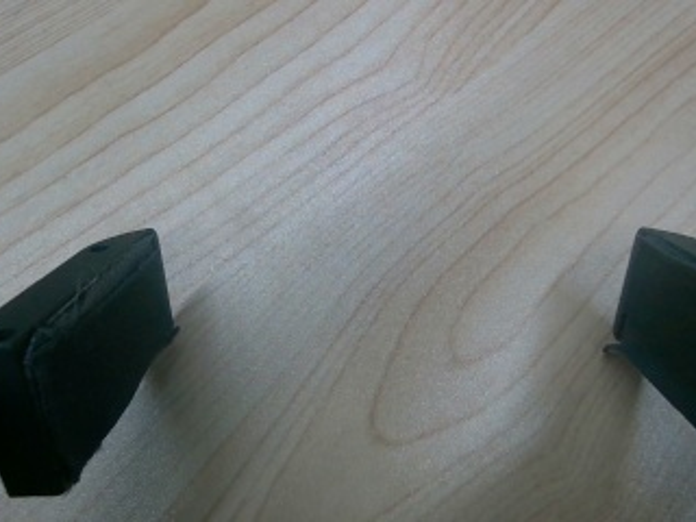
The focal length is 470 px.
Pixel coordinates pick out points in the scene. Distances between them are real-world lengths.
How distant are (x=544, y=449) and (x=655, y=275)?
0.038 metres

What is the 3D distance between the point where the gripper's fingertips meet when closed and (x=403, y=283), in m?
0.011

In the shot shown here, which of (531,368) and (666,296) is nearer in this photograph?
(666,296)

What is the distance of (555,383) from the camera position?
93 mm

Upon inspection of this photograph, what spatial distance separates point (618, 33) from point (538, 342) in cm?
9.2

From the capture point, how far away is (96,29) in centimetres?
13.1

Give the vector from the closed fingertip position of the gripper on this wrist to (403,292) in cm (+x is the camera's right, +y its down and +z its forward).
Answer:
(-0.1, 0.5, -1.1)

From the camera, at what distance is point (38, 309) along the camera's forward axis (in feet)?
0.201

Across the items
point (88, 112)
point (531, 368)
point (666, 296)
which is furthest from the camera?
point (88, 112)

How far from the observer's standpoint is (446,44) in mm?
126

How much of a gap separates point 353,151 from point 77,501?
91 mm

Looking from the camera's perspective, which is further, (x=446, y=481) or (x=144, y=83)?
(x=144, y=83)

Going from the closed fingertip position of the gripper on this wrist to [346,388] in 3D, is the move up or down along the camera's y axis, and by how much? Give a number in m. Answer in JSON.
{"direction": "down", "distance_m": 0.023}

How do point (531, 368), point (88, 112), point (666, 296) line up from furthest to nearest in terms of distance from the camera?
point (88, 112)
point (531, 368)
point (666, 296)

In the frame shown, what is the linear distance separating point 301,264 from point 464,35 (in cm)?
7.8

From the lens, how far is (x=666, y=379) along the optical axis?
0.246ft

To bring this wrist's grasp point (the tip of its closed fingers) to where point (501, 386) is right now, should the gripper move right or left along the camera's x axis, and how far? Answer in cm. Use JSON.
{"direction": "right", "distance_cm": 1.8}

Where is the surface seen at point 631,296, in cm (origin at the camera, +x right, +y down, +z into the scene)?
(5.0, 0.6, 8.2)

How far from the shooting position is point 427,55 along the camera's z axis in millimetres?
125

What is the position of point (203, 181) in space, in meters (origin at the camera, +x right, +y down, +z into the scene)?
(-0.034, -0.019, 0.112)

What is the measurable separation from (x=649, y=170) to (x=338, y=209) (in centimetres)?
7.5

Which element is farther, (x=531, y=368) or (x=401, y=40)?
(x=401, y=40)

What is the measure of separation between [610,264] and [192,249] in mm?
92

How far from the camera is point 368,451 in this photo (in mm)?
89

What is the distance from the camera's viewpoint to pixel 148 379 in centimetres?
9.5

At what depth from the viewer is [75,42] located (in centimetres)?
12.9

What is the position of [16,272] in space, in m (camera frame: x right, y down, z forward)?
(-0.073, 0.003, 0.105)
